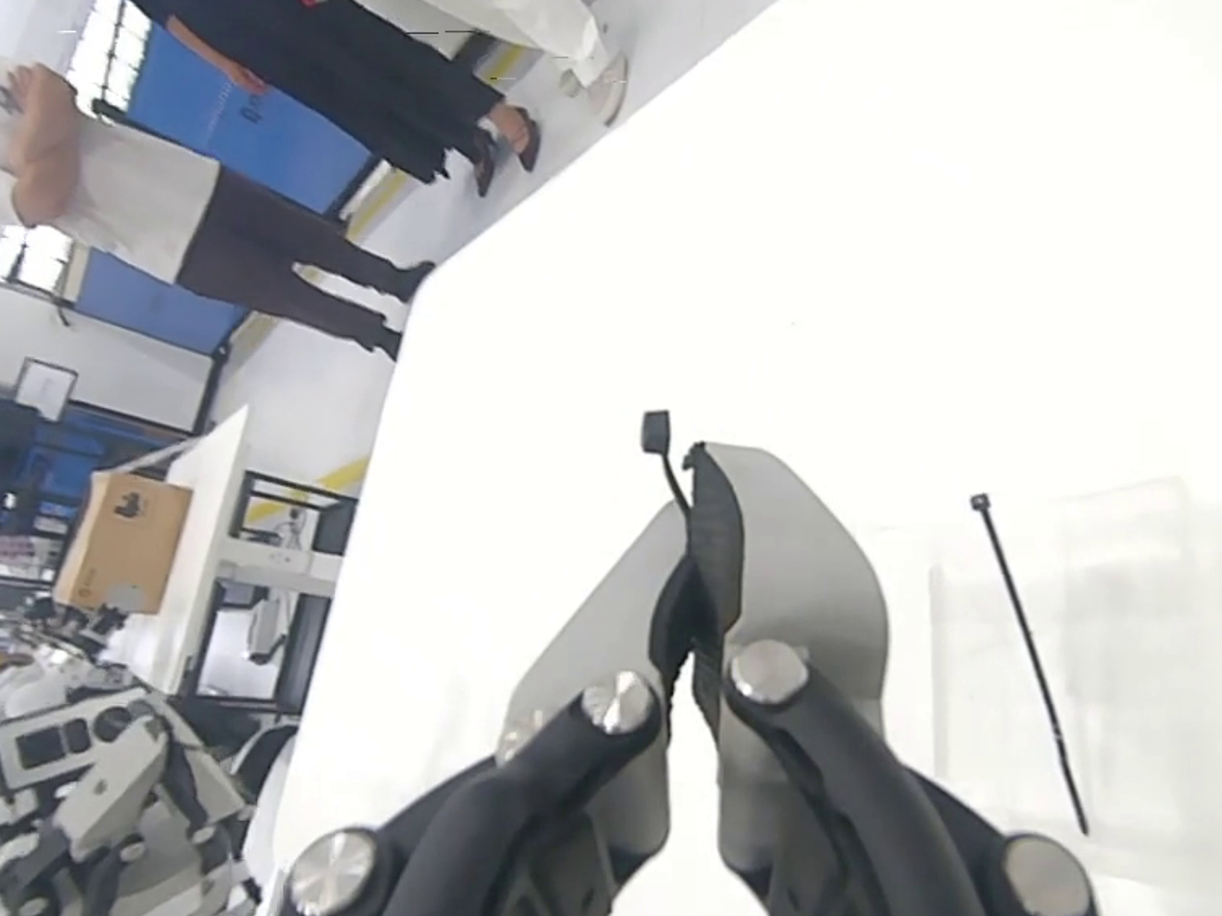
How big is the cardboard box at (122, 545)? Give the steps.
Real size ≈ 28.0 cm
Edges: (105, 606), (142, 478)
Size in the image = sqrt((142 - 105)^2 + (606 - 478)^2) = 133 px
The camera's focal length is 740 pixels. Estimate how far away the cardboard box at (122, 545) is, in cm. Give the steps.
Depth = focal length * real size / size in the image = 740 * 28.0 / 133 = 155.8 cm
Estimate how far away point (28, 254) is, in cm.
372.3
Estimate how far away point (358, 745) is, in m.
0.578
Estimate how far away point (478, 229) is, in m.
2.399
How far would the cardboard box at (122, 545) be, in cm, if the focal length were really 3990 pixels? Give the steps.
Depth = focal length * real size / size in the image = 3990 * 28.0 / 133 = 840.0 cm
